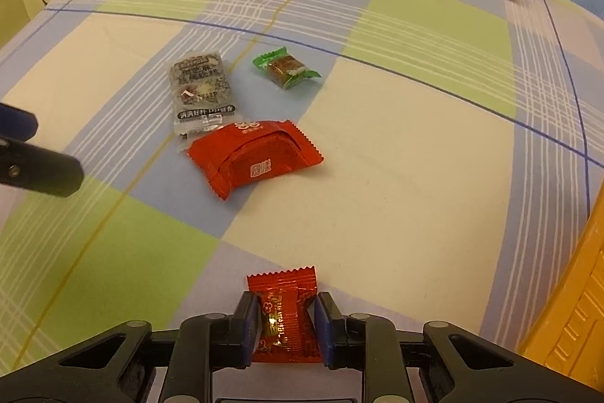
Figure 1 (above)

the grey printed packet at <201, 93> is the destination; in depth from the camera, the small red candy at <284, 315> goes farther
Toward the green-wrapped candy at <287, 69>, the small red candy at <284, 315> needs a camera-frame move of 0.2 centimeters to the right, 14.1 centimeters up and 9.6 centimeters forward.
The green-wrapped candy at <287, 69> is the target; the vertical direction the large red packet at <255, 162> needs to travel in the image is up.
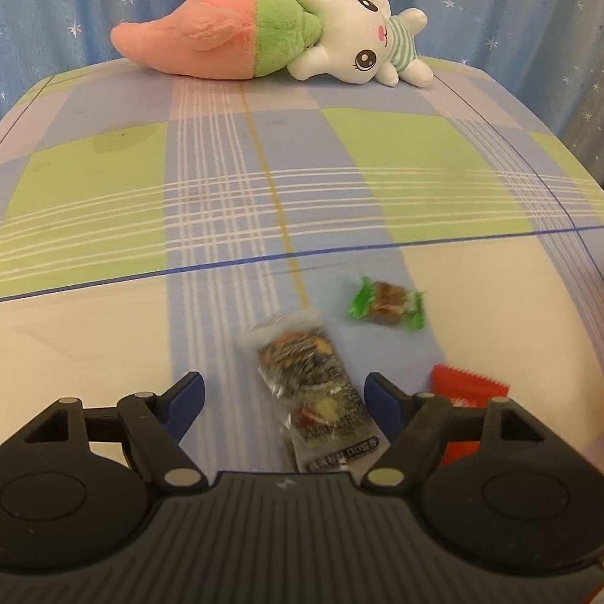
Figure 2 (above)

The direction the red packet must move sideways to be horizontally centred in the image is left.
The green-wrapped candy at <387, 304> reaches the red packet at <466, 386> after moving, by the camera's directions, 3.9 centimeters to the right, 4.2 centimeters down and 2.3 centimeters back.
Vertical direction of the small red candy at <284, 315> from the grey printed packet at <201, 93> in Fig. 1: down
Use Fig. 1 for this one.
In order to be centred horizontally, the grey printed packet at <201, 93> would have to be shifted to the right.
